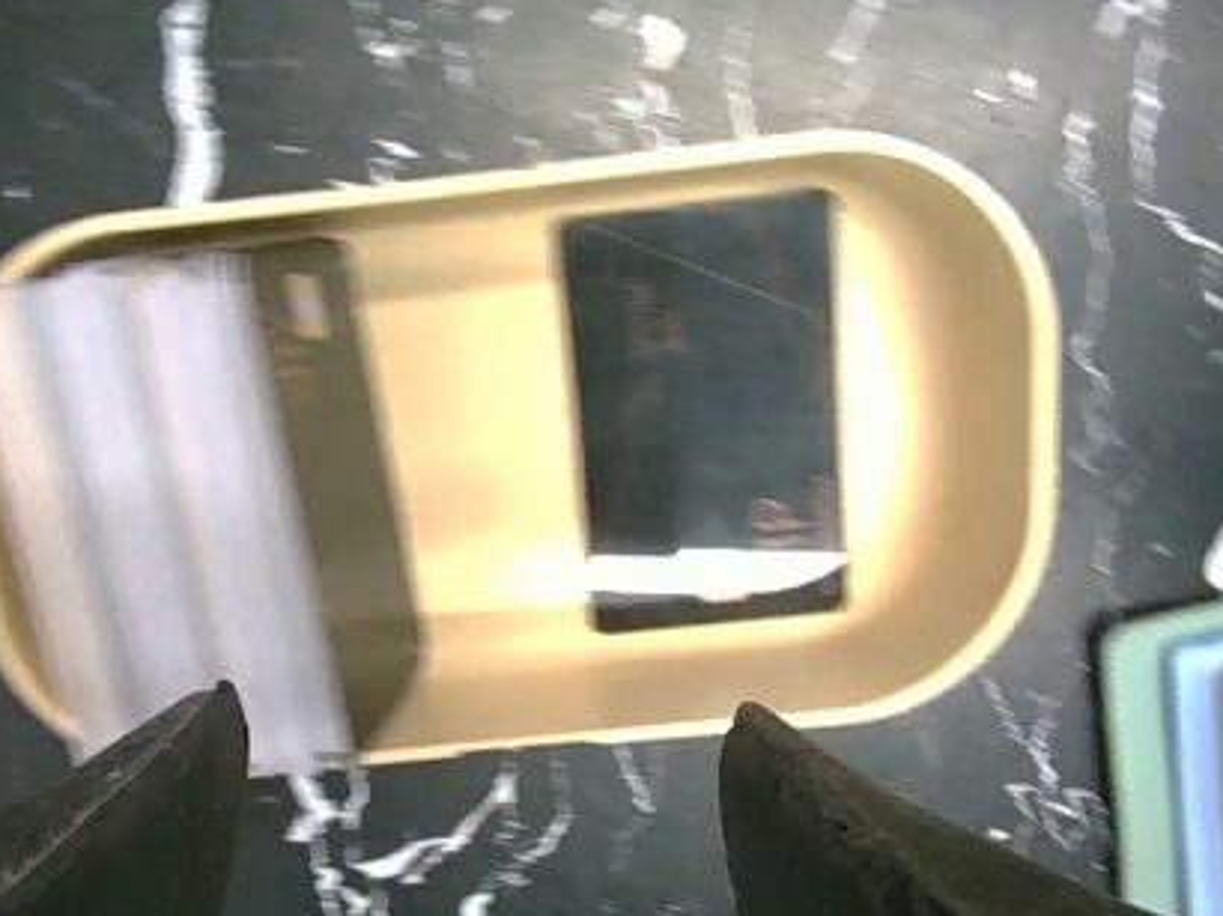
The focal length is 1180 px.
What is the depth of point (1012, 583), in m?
0.204
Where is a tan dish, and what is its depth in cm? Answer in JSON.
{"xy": [947, 308], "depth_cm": 21.3}
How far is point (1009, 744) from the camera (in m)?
0.259
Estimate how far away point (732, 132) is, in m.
0.225
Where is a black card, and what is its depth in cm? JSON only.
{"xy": [696, 302], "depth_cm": 22.8}
